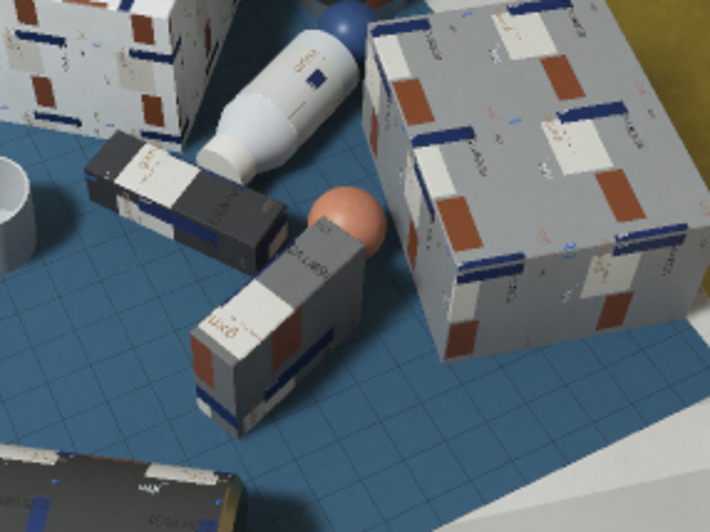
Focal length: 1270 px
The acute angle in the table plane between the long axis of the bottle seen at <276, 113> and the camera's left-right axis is 56°.
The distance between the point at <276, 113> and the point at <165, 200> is 7.6 cm.
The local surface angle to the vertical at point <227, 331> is 90°.
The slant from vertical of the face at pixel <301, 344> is 0°.
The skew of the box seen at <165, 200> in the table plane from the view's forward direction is 65°.
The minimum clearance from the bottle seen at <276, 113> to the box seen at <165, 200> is 0.4 cm.
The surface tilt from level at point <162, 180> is 0°.
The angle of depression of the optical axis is 54°.
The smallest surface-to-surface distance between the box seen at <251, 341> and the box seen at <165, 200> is 3.1 cm.
